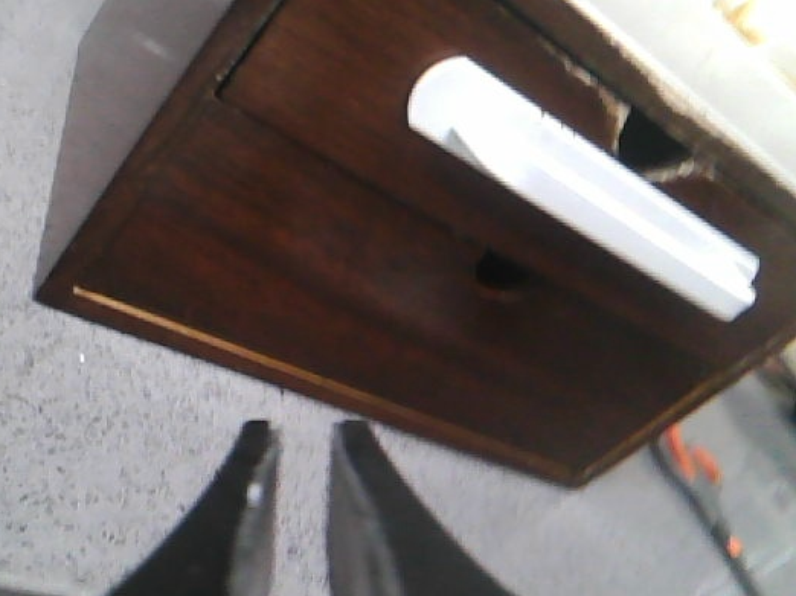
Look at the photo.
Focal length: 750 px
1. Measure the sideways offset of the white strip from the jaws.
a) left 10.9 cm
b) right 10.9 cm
b
